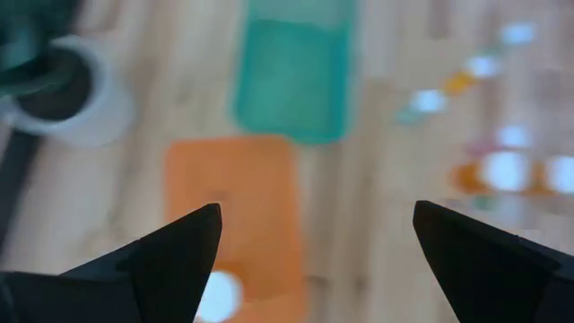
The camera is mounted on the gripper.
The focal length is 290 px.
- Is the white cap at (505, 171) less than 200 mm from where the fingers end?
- No.
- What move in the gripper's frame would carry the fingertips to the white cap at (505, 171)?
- Right: 229 mm / down: 61 mm / forward: 202 mm.
